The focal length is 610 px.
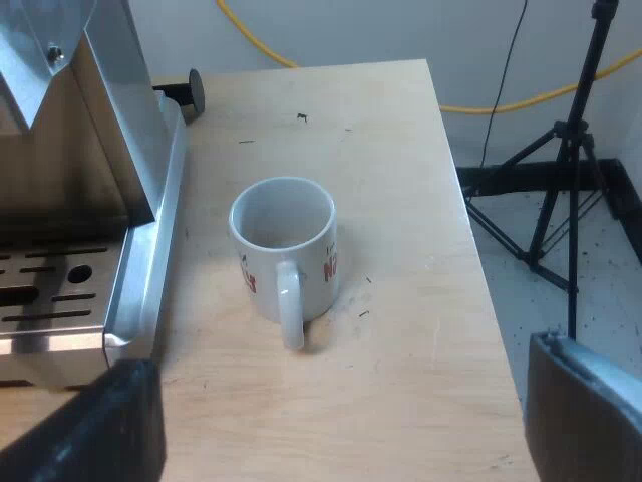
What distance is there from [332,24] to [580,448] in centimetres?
118.3

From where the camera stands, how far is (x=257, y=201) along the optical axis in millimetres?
501

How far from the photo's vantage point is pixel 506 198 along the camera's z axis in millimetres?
1627

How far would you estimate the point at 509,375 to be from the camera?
47.2 cm

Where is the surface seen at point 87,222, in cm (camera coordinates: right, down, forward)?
(-20.5, -2.5, 52.3)

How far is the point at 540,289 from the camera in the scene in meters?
1.397

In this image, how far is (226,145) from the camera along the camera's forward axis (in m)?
0.678

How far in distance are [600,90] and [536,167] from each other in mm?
258

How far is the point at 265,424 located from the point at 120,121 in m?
0.255

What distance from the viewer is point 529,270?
1.437m

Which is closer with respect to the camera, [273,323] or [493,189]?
[273,323]

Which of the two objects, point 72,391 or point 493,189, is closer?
point 72,391

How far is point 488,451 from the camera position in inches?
17.04

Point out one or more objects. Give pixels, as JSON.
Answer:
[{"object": "tripod", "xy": [562, 191]}, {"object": "white mug", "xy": [286, 246]}]

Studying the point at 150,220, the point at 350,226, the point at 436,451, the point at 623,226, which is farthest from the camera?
the point at 623,226

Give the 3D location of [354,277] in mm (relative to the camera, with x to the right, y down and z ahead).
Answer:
(22, 23, 544)

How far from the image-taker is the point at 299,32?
3.889 ft

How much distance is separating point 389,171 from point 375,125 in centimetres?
7.9
